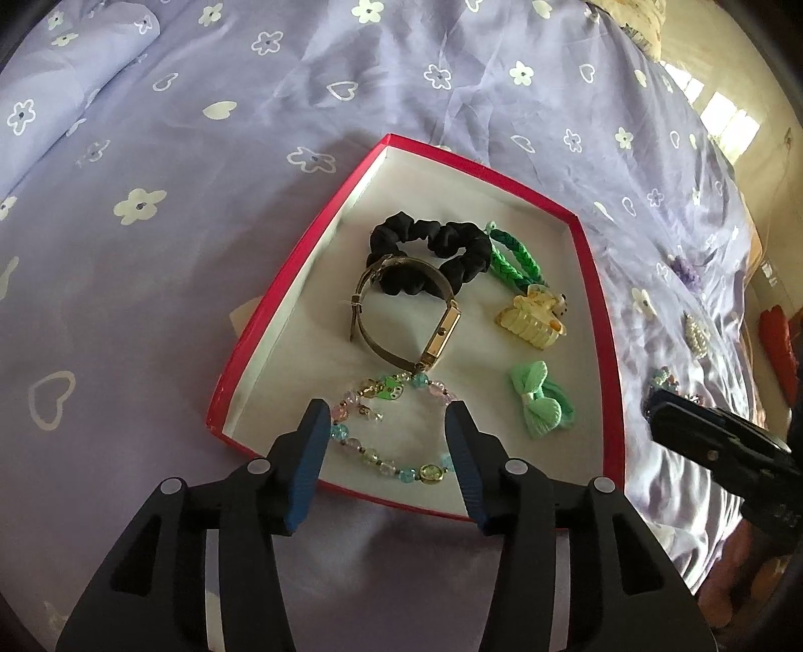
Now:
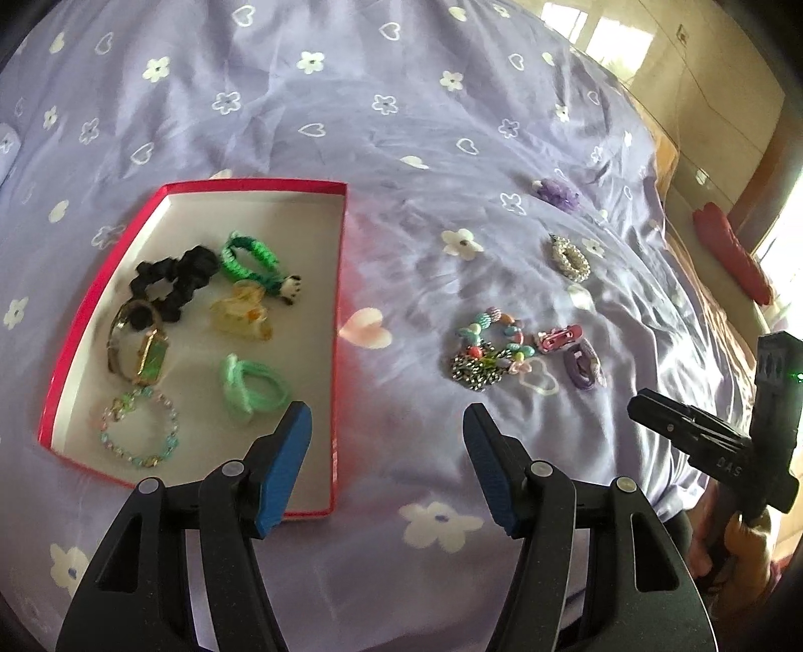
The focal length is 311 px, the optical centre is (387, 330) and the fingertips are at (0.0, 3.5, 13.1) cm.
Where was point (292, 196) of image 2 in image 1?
[525, 207]
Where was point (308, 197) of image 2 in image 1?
[540, 214]
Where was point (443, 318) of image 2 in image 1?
[642, 367]
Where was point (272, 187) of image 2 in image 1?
[511, 189]
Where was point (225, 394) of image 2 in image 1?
[527, 404]
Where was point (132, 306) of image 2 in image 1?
[399, 262]
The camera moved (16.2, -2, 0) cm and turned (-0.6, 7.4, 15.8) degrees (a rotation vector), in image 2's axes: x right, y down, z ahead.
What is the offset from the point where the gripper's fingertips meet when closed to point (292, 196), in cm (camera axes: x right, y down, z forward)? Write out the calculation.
In image 1: (525, 207)
Lens distortion: too large to triangulate
Estimated depth ≈ 28.6 cm
Right of the camera ≈ -9.7 cm
Down from the camera ≈ -13.6 cm
From the fingertips = (right, down, depth) - fingertips = (-9.7, -13.6, 28.6) - (0.0, 3.5, 13.1) = (-9.7, -17.1, 15.5) cm
Would closing now pinch that exact spot? no
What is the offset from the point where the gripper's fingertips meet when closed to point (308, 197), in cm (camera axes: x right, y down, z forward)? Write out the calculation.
In image 1: (540, 214)
Lens distortion: too large to triangulate
Estimated depth ≈ 28.9 cm
Right of the camera ≈ -8.0 cm
Down from the camera ≈ -13.5 cm
From the fingertips = (right, down, depth) - fingertips = (-8.0, -13.5, 28.9) - (0.0, 3.5, 13.1) = (-8.0, -17.0, 15.8) cm
Would closing now pinch that exact spot? no
